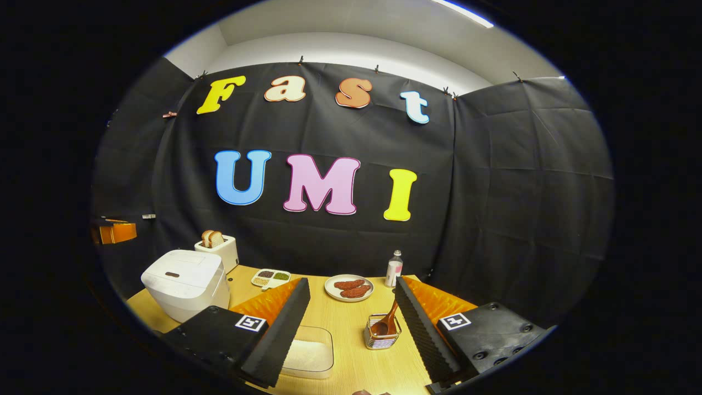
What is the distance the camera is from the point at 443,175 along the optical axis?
104.5 cm

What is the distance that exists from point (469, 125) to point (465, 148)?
223 mm

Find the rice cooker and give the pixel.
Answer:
[185, 283]

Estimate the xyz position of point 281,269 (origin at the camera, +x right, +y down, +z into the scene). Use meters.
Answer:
(-0.369, 0.431, 0.828)

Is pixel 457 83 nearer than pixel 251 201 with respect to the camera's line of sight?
No

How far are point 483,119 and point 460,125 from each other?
0.220 m

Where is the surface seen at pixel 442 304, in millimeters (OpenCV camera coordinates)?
(58, 76, 82)

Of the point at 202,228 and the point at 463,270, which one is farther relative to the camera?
the point at 463,270

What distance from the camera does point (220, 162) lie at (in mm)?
713

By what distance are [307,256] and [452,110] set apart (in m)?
1.565

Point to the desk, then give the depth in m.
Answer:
(340, 319), 0.454 m

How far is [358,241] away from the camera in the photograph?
2.997 feet

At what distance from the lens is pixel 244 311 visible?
7.1 centimetres

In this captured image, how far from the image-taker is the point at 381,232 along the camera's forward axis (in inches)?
37.07

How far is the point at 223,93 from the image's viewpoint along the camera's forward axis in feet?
2.203

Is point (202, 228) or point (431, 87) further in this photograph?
point (431, 87)

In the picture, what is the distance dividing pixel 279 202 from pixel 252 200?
0.145 metres

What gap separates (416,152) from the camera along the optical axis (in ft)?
3.245

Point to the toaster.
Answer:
(218, 248)

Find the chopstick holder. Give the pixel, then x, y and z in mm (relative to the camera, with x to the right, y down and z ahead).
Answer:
(383, 334), at (78, 381, 308)

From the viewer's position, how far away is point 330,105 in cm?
85.6
